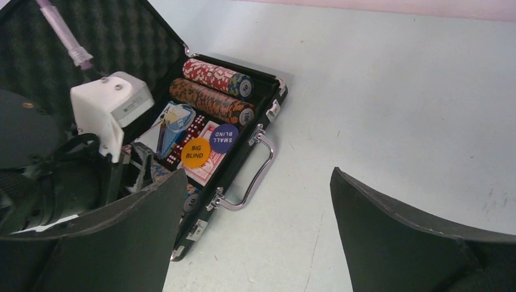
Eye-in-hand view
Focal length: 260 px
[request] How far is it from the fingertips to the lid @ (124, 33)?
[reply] 38.6 centimetres
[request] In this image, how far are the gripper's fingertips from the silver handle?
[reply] 22.3 centimetres
